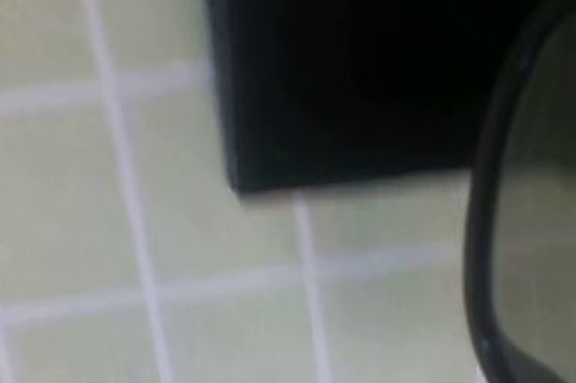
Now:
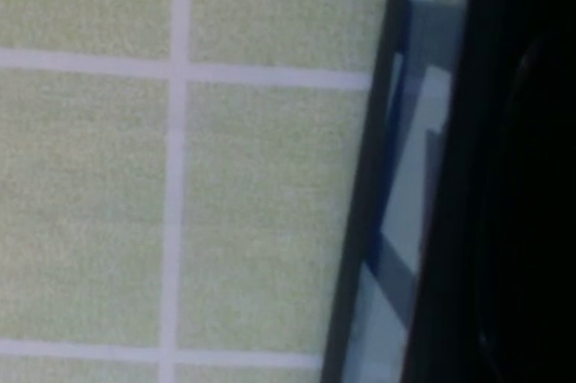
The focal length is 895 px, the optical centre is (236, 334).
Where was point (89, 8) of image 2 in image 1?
out of view
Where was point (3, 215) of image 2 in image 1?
out of view
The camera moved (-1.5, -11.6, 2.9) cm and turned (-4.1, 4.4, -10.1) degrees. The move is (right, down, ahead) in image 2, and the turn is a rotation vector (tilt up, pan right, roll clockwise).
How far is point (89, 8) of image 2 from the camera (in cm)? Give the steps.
Same point in image 1: out of view, so can't triangulate
Depth ≈ 13.6 cm
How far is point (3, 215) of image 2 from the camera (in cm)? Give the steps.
Same point in image 1: out of view, so can't triangulate
Depth ≈ 14.7 cm
